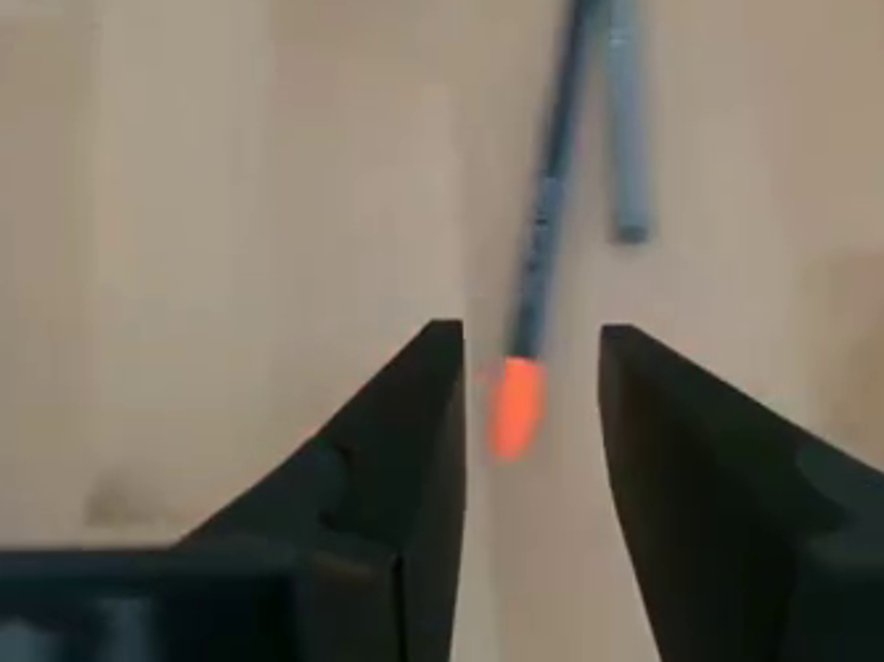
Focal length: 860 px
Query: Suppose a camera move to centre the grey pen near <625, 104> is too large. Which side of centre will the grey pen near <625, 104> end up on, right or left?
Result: Left.
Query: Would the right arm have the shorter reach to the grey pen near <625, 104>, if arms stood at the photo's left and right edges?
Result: Yes.
